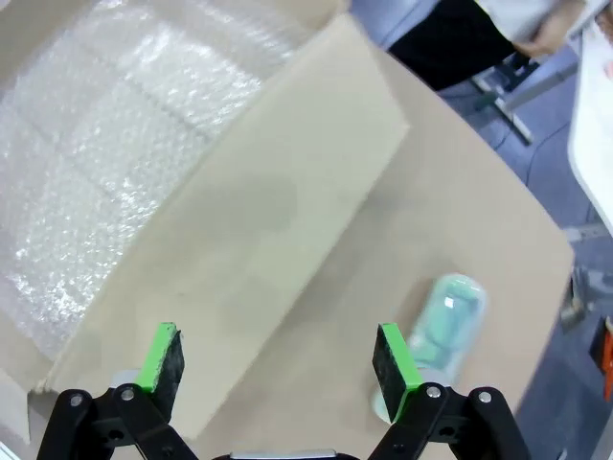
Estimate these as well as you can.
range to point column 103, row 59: 11 in
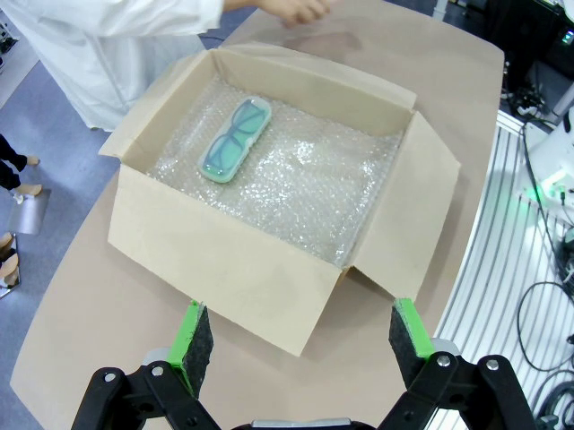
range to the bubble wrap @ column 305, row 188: 19 in
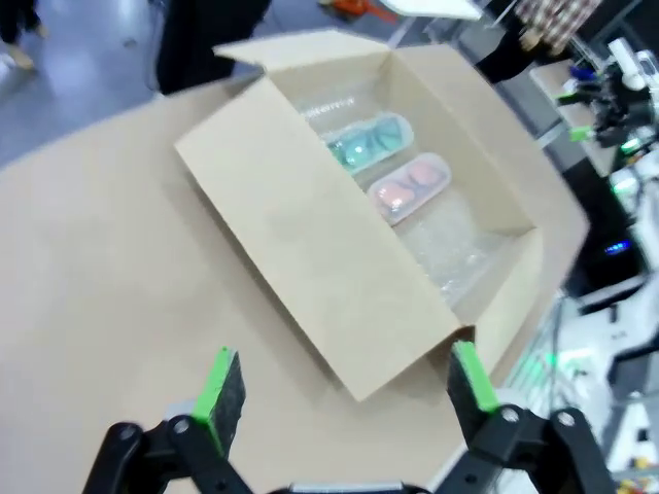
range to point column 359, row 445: 14 in
